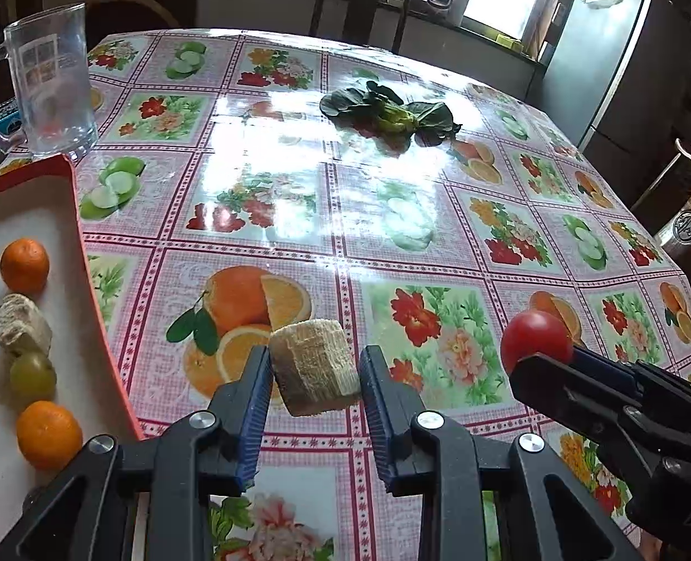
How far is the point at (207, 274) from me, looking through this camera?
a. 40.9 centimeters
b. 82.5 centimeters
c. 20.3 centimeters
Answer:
c
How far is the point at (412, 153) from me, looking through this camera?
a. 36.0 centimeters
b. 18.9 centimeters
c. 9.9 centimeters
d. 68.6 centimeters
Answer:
a
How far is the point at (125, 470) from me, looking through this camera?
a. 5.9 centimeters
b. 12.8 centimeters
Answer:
a
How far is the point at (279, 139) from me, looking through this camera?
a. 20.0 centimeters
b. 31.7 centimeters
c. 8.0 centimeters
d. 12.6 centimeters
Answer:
b
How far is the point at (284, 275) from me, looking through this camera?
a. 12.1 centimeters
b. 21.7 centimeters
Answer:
b
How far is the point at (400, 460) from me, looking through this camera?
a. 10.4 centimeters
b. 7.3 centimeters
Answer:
b
